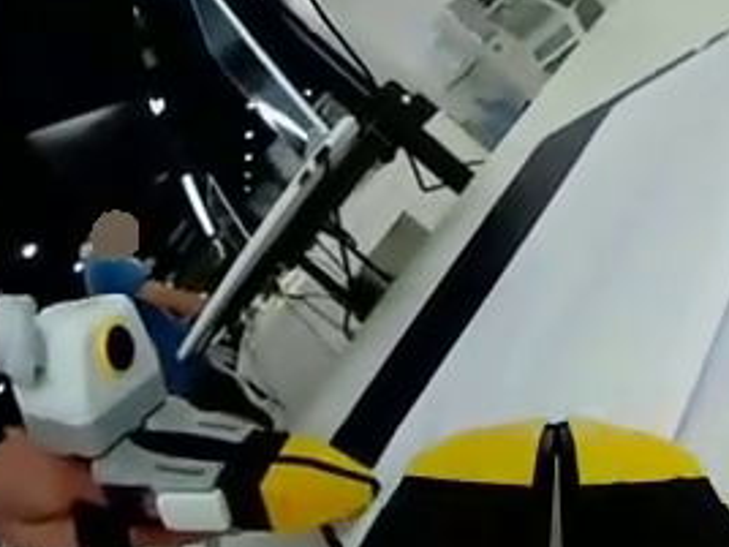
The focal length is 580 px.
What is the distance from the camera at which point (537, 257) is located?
0.27 metres

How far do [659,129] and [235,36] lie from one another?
1.380 ft

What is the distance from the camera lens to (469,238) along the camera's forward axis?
427 mm

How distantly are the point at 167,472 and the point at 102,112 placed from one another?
1.72 metres

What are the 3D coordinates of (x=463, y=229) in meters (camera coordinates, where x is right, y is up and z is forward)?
(0.081, 0.036, 0.467)

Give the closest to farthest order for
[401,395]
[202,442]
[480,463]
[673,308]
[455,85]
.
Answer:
1. [480,463]
2. [673,308]
3. [202,442]
4. [401,395]
5. [455,85]

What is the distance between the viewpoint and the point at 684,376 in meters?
0.12

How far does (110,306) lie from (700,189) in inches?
10.19

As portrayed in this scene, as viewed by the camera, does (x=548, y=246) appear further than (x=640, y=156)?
Yes

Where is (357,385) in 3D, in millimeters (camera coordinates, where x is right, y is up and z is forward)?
(-8, -82, 423)

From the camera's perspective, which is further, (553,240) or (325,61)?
(325,61)

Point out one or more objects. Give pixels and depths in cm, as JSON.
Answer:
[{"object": "blank page", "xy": [607, 249], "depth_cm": 20.3}]

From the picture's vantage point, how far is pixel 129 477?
237mm

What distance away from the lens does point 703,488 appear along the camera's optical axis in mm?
77

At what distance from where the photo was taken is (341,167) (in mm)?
536

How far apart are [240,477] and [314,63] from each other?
517mm

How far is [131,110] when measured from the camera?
5.674 feet

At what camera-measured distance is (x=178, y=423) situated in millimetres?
285
